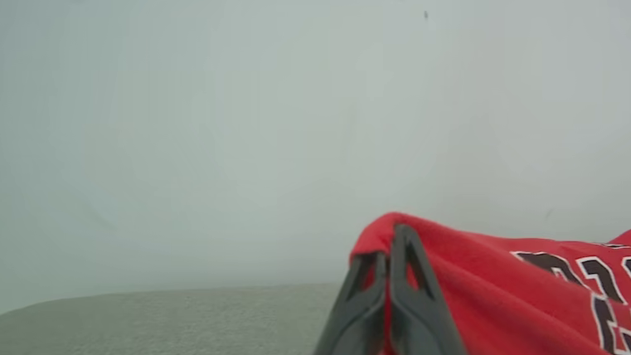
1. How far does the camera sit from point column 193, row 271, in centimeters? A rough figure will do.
approx. 52 centimeters
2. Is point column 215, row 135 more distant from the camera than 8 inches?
yes
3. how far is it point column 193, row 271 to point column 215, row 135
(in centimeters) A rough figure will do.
approx. 17 centimeters
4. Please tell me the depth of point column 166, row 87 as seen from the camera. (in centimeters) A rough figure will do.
approx. 47 centimeters
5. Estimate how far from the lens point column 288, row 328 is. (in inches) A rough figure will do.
approx. 12 inches
